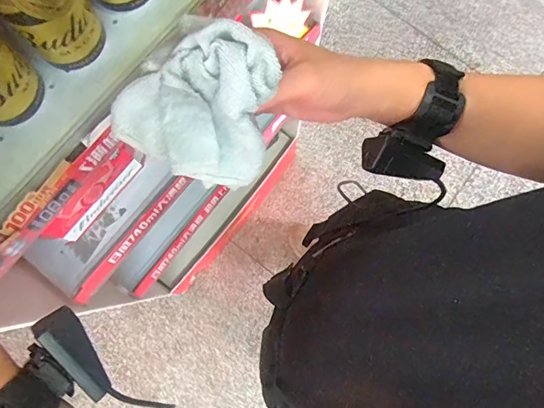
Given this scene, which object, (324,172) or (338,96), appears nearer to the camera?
(338,96)

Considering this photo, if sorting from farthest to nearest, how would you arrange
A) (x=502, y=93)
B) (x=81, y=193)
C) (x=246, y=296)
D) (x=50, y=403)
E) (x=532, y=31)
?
(x=532, y=31) → (x=246, y=296) → (x=81, y=193) → (x=502, y=93) → (x=50, y=403)

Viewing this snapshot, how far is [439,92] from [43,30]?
326 mm

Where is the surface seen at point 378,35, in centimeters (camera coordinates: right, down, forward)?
(39.3, -62.5, 157.5)

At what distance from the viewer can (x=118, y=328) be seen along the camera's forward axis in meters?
1.389

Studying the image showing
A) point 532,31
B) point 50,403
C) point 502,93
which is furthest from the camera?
point 532,31

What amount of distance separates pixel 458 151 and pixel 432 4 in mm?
1485

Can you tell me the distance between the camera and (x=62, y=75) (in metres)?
0.409

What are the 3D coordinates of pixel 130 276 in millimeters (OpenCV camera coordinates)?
(-300, 152, 900)

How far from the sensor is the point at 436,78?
0.330 metres

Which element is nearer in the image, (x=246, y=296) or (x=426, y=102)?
(x=426, y=102)

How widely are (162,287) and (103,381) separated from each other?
37.66 inches

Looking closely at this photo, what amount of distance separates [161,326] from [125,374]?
182 mm

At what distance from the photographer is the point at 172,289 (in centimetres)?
129.9

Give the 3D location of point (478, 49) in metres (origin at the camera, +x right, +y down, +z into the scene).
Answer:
(0.765, -0.571, 1.574)

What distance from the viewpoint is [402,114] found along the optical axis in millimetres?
346

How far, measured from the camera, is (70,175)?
0.396 metres

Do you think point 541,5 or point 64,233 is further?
point 541,5

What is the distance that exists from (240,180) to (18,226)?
0.206m

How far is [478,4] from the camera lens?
1.602m

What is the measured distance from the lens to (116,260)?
2.166ft

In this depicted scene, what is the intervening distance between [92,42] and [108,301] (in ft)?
2.243

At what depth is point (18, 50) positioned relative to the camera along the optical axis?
39.4 cm
